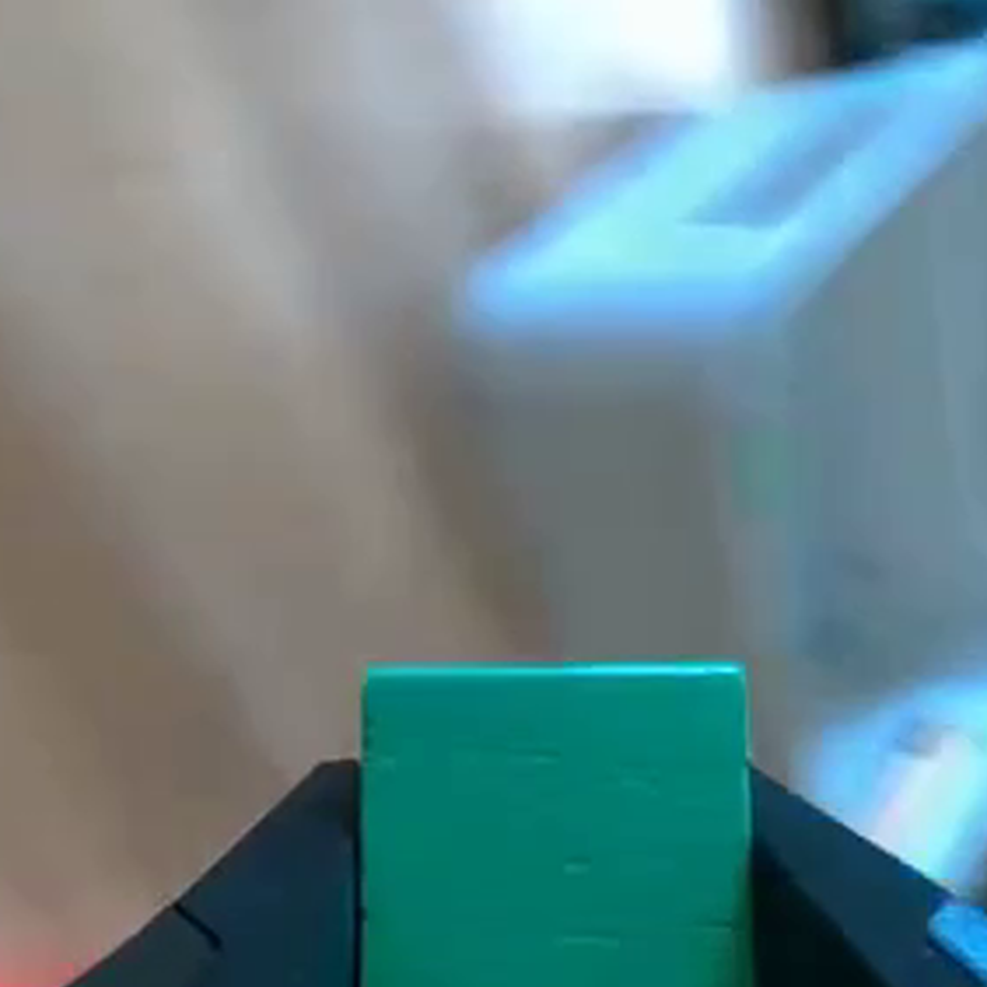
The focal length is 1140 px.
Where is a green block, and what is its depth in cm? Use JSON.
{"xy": [554, 771], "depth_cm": 8.9}
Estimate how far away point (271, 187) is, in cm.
21.8
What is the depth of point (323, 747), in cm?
26.0
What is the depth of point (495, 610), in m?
0.288
